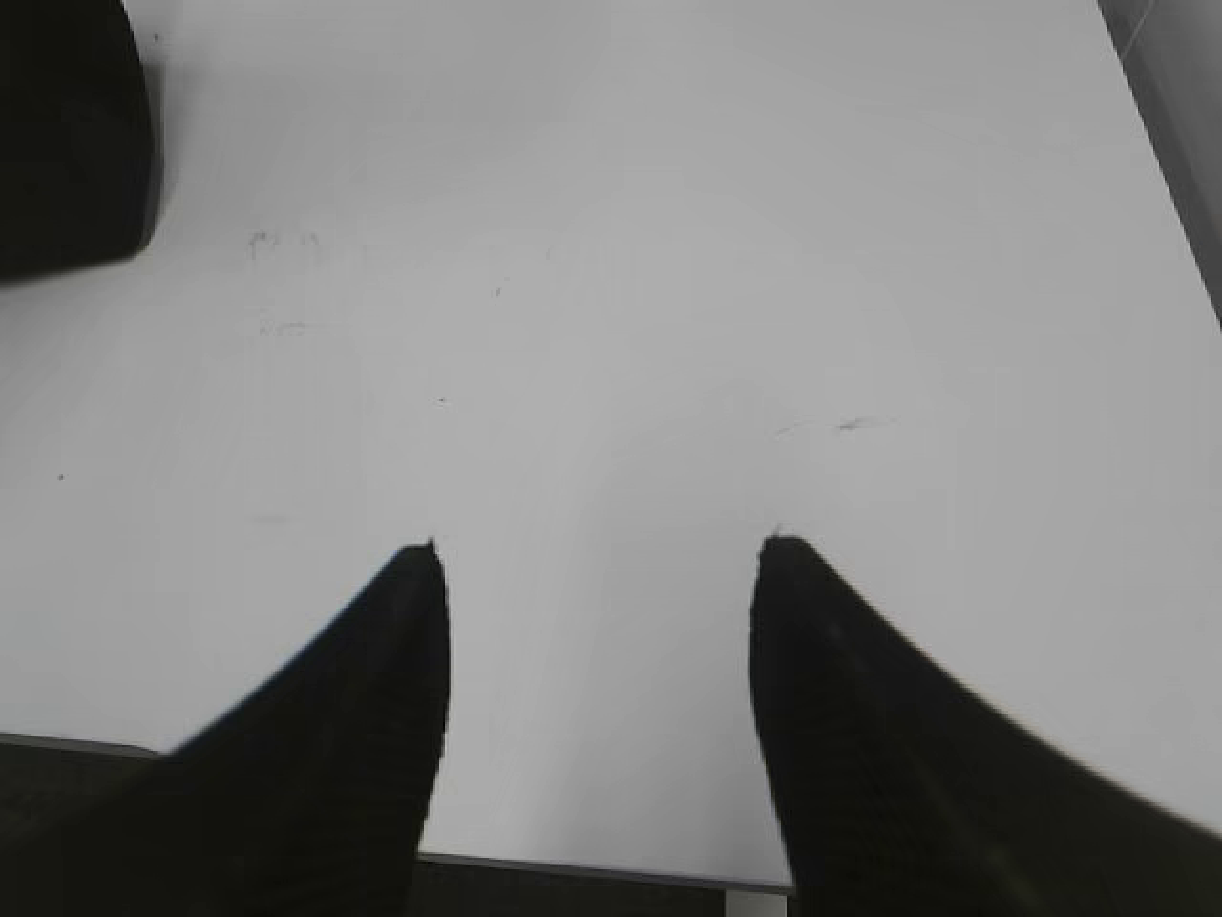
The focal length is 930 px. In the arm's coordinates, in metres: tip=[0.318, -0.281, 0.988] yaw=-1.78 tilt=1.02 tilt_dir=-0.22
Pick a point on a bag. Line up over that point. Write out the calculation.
Bag: pixel (67, 134)
Where the gripper would land: (591, 882)
Error right in the picture ~ -0.221 m
Error up in the picture ~ 0.283 m
Picture right, in the arm's axes = (cos(yaw), sin(yaw)) = (cos(-1.78), sin(-1.78)) = (-0.208, -0.978)
Picture up, in the arm's axes = (-sin(yaw), cos(yaw)) = (0.978, -0.208)
Move = error right * picture right + error up * picture up = -0.221 * (-0.208, -0.978) + 0.283 * (0.978, -0.208) = (0.323, 0.157) m
Target = tip + move = (0.318, -0.281) + (0.323, 0.157) = (0.641, -0.124) m
Distance to move = sqrt(0.323**2 + 0.157**2) = 0.359 m
Lined up before moving (within 0.02 m)? 0.359 >= 0.02, so no
